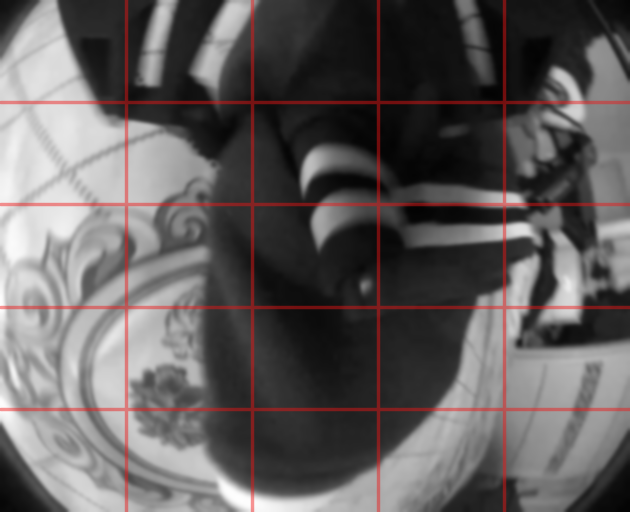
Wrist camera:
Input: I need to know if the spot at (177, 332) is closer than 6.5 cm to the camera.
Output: No.
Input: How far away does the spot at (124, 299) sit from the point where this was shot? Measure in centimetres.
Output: 11.0 cm.
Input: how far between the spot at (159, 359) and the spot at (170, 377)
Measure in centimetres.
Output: 1.4 cm.
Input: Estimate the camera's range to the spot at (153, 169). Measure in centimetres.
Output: 12.2 cm.
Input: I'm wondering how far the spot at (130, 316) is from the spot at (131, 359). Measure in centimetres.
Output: 2.8 cm.
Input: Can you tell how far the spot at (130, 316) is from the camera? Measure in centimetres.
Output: 11.0 cm.
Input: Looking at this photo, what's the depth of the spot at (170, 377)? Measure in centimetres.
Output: 11.7 cm.
